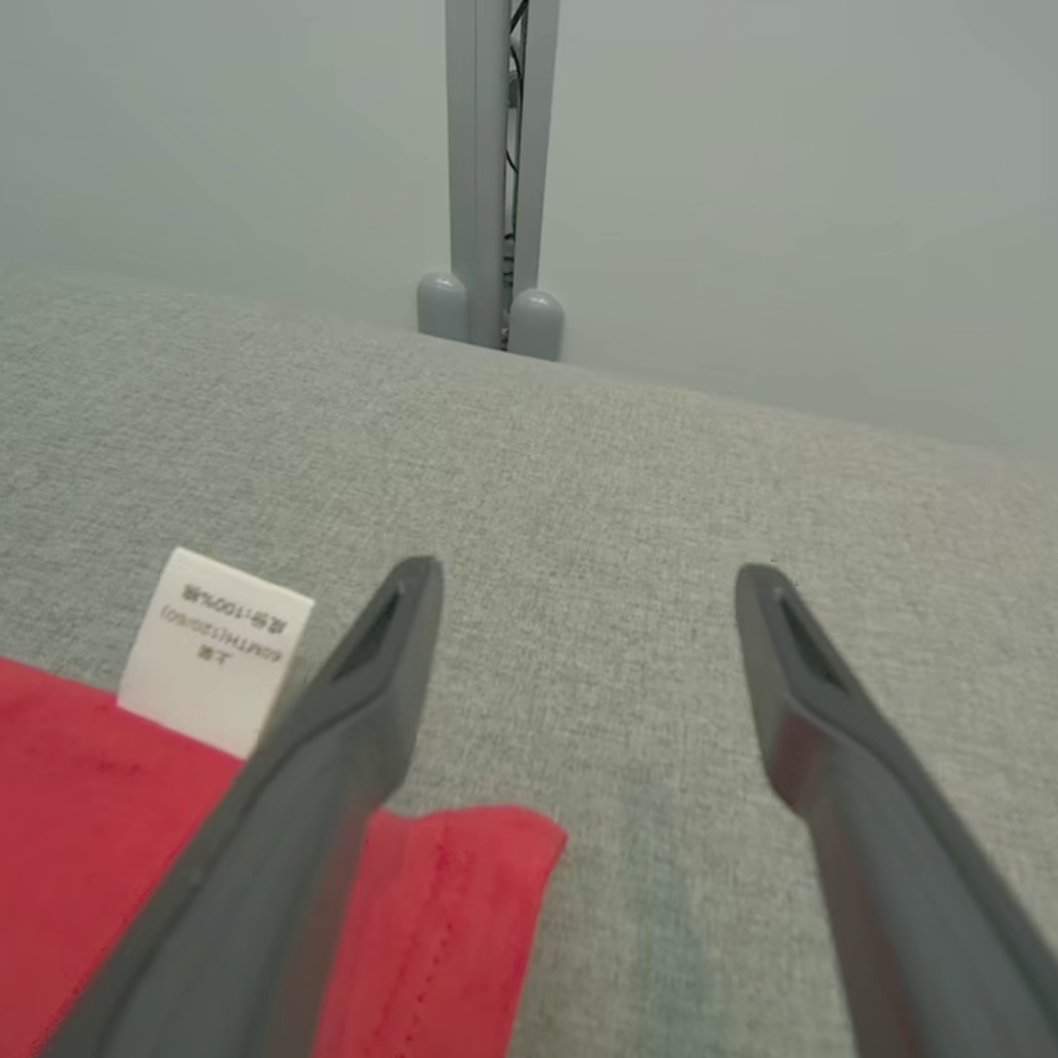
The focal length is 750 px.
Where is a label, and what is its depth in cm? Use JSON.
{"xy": [217, 649], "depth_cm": 12.8}
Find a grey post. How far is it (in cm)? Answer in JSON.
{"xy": [486, 170], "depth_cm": 49.9}
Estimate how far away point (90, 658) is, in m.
0.15
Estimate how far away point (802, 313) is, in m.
0.52
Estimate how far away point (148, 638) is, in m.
0.13
